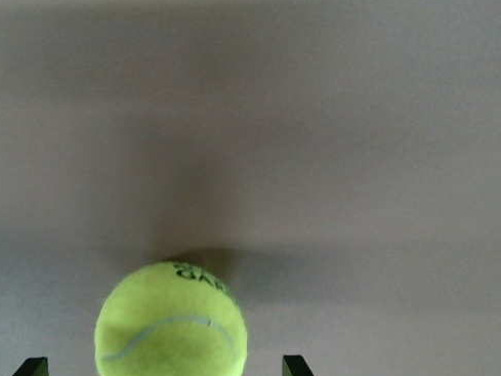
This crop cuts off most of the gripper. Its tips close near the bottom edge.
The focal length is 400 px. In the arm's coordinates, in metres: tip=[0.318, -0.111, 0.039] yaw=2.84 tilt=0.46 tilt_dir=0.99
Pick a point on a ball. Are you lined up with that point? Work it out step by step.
Ball: pixel (171, 340)
Spot straight below the gripper: (166, 363)
Offset right in the picture ≈ 0.005 m
Offset up in the picture ≈ 0.022 m
Picture right, in the arm's axes = (cos(yaw), sin(yaw)) = (cos(2.84), sin(2.84)) = (-0.955, 0.297)
Picture up, in the arm's axes = (-sin(yaw), cos(yaw)) = (-0.297, -0.955)
Move = offset right × picture right + offset up × picture up = 0.005 × (-0.955, 0.297) + 0.022 × (-0.297, -0.955) = (-0.011, -0.020) m
Target = tip + move = (0.318, -0.111) + (-0.011, -0.020) = (0.307, -0.131) m
Length of the move = √((-0.011)² + (-0.020)²) = 0.023 m
Lined up (within 0.02 m)? 0.023 ≥ 0.02, so no
